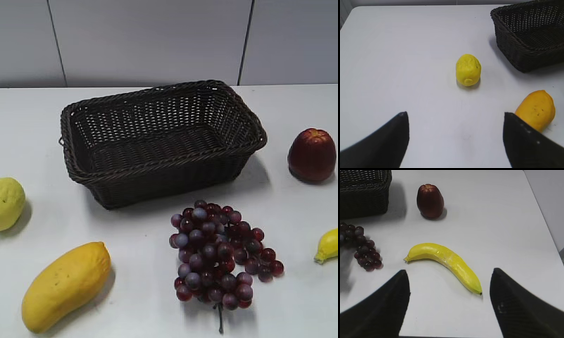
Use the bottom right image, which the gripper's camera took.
How far to the left or right of where the gripper is pointing is the curved yellow banana @ <445, 264>? Measure in m. Digits only. Positive means right. -0.009
how far ahead of the gripper tips is the curved yellow banana @ <445, 264> along its axis
Measure in m. Digits only. 0.210
